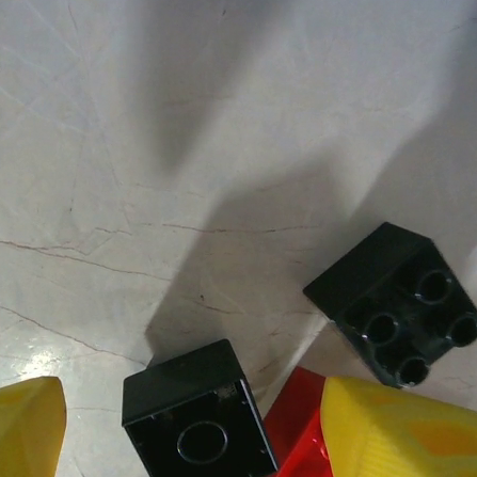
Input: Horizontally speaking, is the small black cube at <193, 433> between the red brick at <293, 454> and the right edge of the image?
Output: No.
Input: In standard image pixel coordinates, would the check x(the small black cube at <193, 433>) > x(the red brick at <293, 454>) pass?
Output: No.
